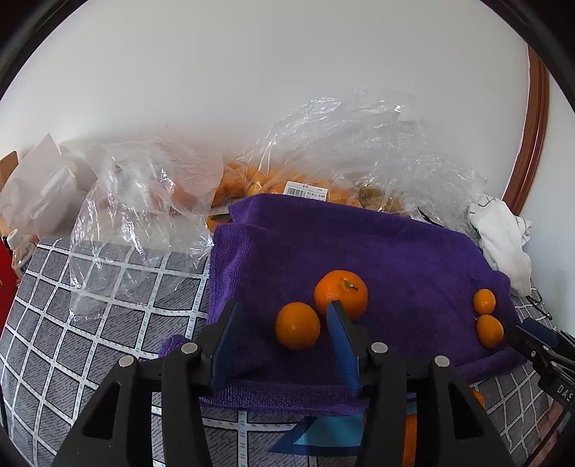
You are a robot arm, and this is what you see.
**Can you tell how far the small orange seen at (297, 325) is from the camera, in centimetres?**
14

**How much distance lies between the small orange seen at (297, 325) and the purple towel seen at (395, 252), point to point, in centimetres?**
18

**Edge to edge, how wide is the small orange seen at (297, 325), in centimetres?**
3

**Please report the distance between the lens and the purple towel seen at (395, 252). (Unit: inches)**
10

